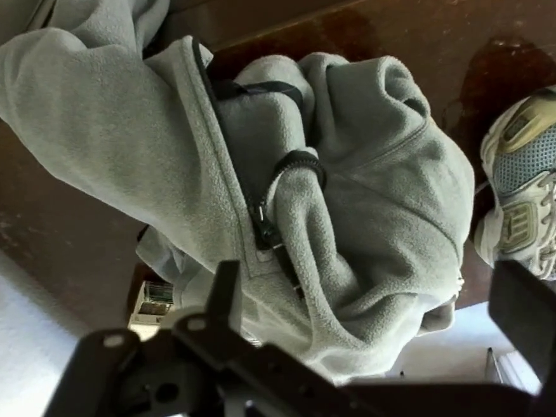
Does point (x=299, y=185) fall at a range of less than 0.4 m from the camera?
yep
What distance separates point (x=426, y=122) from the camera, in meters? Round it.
0.33
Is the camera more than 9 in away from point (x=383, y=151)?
yep
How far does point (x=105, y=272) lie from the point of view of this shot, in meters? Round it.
0.51
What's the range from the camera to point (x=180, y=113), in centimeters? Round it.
28
